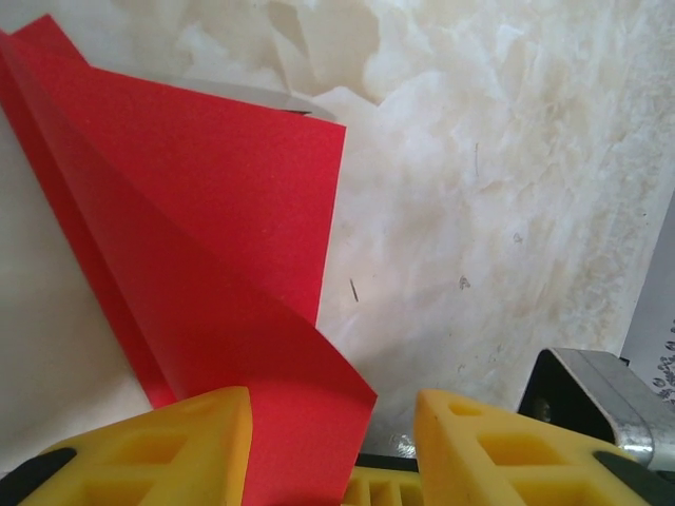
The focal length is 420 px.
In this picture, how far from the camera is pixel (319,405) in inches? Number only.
4.1
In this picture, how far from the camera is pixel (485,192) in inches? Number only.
7.5
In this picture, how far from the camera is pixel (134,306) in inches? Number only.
3.5
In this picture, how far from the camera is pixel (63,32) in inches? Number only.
2.8
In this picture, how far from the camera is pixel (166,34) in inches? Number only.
3.3
